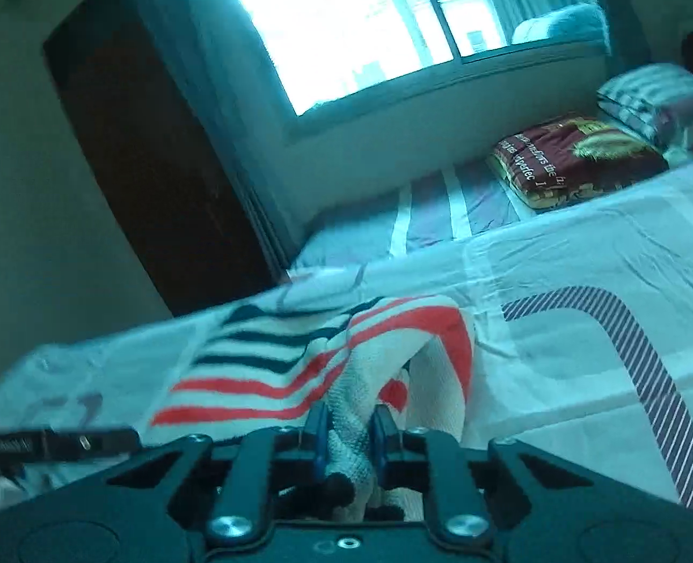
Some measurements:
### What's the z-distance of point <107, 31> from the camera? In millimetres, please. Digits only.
1590

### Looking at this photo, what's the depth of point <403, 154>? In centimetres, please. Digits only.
179.2

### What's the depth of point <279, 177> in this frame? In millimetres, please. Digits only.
1920

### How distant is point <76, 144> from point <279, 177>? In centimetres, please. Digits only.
138.5

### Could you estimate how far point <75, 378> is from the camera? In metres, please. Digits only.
0.567

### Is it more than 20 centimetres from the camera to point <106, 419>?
yes

